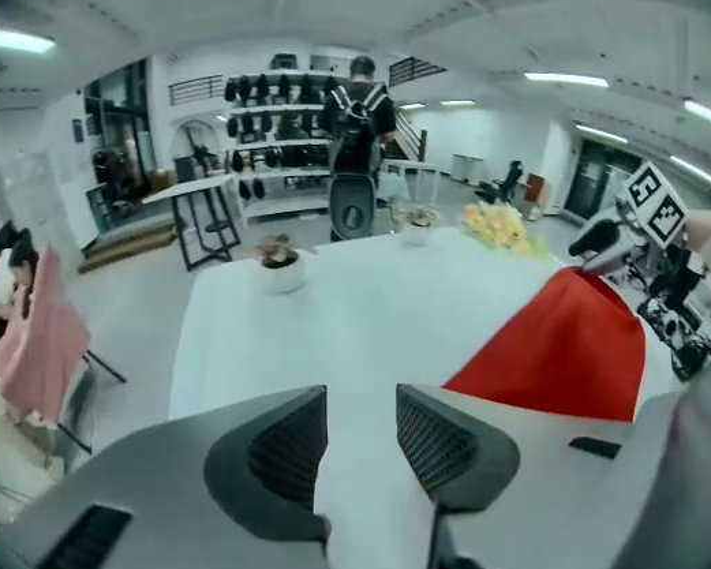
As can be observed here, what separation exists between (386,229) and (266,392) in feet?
8.31

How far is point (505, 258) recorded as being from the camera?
1.263 feet

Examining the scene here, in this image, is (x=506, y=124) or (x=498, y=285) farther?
(x=506, y=124)

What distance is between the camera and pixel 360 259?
1.176 ft

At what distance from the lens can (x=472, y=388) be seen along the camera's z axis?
0.15 m

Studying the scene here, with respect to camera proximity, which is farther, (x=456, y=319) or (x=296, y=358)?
(x=456, y=319)

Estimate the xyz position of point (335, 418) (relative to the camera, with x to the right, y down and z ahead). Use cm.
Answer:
(-1.9, 11.4, 15.8)

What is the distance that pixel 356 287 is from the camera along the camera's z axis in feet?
0.98

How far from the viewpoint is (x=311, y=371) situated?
7.58 inches

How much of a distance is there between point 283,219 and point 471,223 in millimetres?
2787

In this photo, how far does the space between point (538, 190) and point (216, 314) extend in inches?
219.64

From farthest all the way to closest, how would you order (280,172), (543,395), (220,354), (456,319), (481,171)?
1. (481,171)
2. (280,172)
3. (456,319)
4. (220,354)
5. (543,395)

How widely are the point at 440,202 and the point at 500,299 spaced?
398.2 cm

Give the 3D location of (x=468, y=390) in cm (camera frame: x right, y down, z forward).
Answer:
(9.5, 9.1, 14.9)

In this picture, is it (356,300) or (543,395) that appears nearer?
(543,395)

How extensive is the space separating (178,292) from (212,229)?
50.47 inches

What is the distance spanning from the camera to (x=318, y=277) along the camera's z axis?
31.5 cm

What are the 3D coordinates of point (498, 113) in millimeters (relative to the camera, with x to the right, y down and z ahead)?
(3345, -4106, 3385)

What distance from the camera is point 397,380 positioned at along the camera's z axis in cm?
18.6

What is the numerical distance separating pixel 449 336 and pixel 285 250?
0.23 meters

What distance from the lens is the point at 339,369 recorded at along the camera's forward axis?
0.642 feet

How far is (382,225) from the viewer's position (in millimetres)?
2604

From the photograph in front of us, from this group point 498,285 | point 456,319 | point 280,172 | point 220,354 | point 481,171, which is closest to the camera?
point 220,354
